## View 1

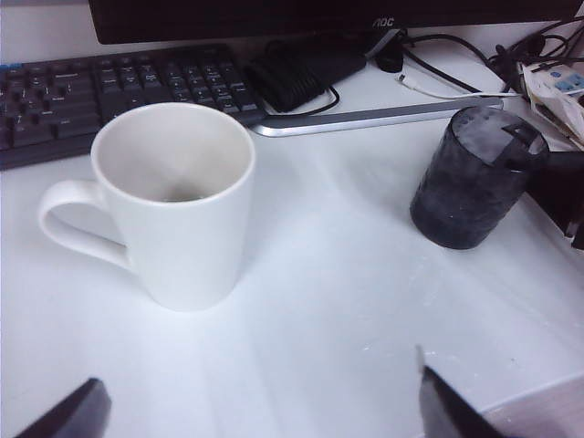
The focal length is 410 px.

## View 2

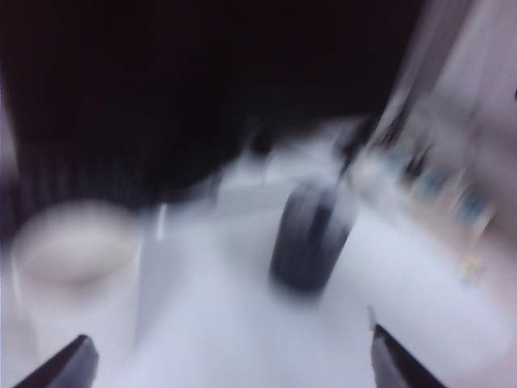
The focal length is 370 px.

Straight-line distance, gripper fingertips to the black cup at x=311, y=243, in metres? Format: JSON {"value_m": 0.27}
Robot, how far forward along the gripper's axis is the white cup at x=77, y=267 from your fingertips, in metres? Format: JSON {"value_m": 0.18}
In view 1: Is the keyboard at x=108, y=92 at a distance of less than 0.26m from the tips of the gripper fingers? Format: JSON {"value": false}
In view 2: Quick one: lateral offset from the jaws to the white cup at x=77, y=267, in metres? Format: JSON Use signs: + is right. {"right_m": -0.15}
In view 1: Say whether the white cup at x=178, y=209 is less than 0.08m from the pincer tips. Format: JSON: {"value": false}
